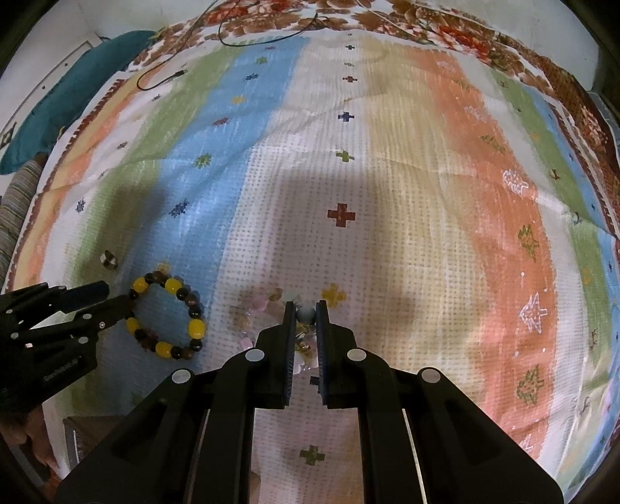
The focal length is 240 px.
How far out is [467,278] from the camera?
0.491ft

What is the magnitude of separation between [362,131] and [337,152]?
0.040 metres

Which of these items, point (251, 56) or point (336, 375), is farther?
point (251, 56)

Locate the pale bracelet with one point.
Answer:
(267,310)

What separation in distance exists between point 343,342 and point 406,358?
0.074 meters

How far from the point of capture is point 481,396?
116mm

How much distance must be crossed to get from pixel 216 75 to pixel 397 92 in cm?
27.9

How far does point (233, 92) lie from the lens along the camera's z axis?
0.841ft

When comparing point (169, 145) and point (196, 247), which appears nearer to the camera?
point (196, 247)

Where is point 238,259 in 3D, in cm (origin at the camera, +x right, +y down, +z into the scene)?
(-5.1, 0.5, 16.7)

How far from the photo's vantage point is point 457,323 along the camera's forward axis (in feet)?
0.456

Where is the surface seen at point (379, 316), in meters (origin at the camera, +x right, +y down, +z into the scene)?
(0.045, 0.040, 0.146)

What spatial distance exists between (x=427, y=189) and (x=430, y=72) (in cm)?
27.0

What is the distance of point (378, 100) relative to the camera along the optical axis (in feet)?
0.720

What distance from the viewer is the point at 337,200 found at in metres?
0.177

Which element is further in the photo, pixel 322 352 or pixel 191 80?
pixel 191 80

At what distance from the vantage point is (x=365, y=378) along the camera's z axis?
0.218 ft

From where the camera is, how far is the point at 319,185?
0.183m
